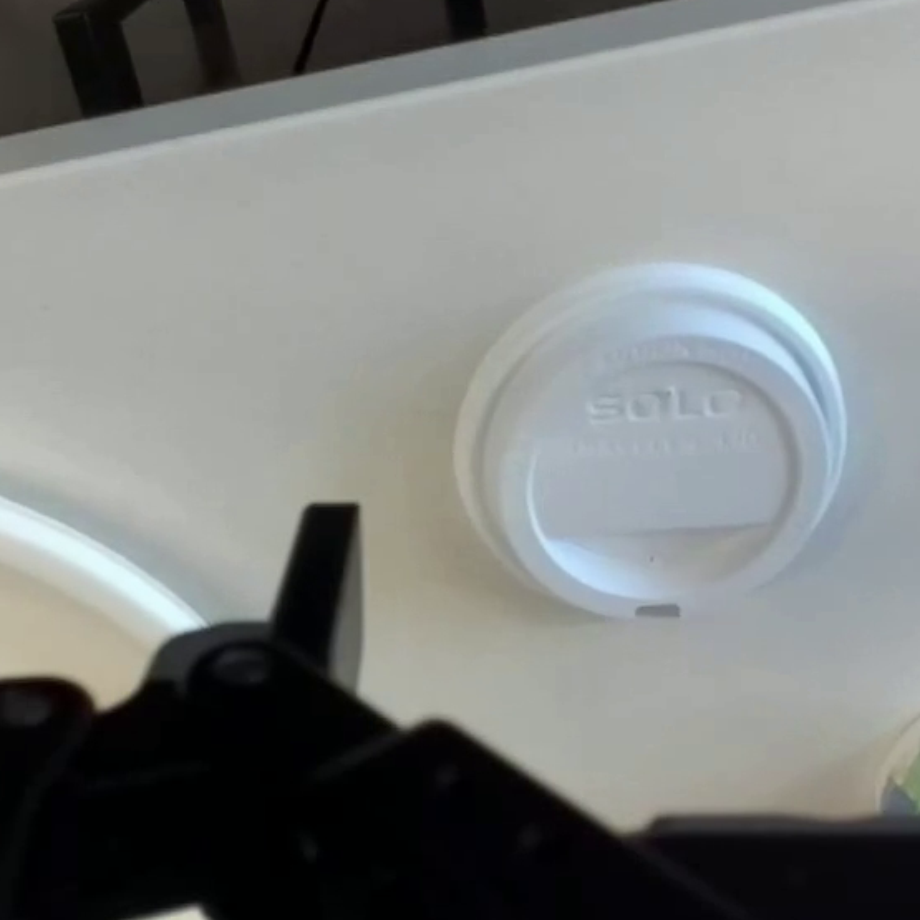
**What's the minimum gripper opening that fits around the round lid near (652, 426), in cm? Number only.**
9.3

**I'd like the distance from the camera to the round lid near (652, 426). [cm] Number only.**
27.9

